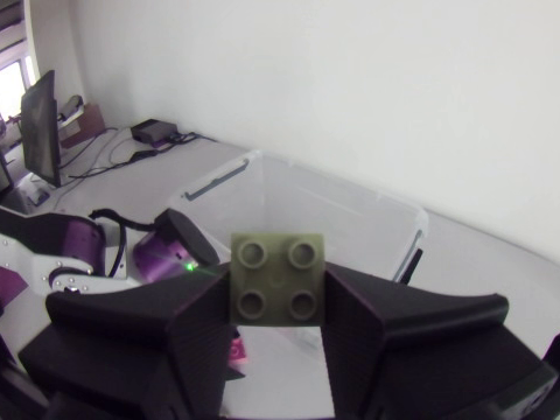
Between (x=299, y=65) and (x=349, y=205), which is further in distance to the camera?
(x=299, y=65)

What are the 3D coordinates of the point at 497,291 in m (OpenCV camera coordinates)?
(0.396, 0.155, 0.348)

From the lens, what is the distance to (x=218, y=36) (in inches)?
24.78

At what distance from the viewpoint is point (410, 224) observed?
0.291 metres

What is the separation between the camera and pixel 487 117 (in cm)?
35.7

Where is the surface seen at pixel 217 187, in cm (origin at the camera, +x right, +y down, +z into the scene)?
(-9.3, -3.3, 38.6)

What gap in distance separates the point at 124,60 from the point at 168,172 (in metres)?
0.831

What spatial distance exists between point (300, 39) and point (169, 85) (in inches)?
24.90

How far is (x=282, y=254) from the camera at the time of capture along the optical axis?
8.4cm

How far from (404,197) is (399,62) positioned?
0.307 metres

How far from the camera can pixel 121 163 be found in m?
0.819

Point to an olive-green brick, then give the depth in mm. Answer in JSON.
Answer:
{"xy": [278, 278], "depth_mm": 83}

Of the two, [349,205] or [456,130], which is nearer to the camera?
[349,205]

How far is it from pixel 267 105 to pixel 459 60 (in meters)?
0.492

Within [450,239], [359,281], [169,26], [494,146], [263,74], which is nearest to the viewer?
[359,281]

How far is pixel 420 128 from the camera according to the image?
0.463 metres

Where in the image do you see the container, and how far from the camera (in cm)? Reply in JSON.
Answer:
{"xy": [321, 210], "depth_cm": 38.3}

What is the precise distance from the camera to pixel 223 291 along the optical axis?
7.6cm

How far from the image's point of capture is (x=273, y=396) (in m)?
0.281
